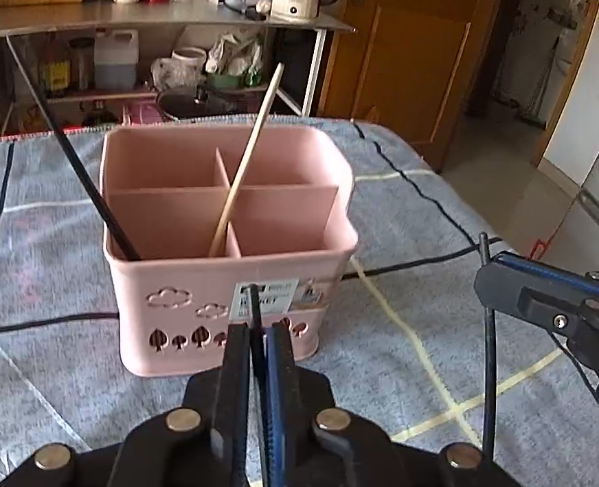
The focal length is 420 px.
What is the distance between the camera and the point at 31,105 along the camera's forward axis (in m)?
1.19

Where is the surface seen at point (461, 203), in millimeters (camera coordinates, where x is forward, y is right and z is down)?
(526, 213, -50)

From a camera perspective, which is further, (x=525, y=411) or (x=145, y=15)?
(x=145, y=15)

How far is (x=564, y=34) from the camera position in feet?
9.91

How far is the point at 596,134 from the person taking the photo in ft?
7.20

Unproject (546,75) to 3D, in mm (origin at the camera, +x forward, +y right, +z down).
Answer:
(3291, 2391, -1544)

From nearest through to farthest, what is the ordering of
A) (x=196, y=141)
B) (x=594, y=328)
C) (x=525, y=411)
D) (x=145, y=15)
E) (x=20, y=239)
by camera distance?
(x=594, y=328) → (x=196, y=141) → (x=525, y=411) → (x=20, y=239) → (x=145, y=15)

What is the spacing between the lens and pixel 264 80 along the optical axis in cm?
156.1

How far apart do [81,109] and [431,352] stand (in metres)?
1.48

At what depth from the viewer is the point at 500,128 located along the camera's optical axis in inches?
121.88

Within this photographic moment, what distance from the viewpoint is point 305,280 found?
0.25 meters

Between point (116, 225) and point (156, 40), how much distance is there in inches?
56.27

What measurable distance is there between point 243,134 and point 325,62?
1.27 metres

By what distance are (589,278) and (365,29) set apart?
57.34 inches

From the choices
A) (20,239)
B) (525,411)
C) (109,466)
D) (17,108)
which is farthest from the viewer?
(17,108)

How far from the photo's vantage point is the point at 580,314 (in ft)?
0.39

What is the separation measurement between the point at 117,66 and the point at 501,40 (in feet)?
9.35

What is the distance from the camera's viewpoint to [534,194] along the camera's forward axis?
90.77 inches

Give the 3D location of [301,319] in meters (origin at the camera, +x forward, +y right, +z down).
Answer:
(0.283, 0.002, 0.051)

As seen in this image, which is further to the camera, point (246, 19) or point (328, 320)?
point (246, 19)

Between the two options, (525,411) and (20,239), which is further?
(20,239)

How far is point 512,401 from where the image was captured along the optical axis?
30.8 cm

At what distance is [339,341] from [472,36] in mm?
1760
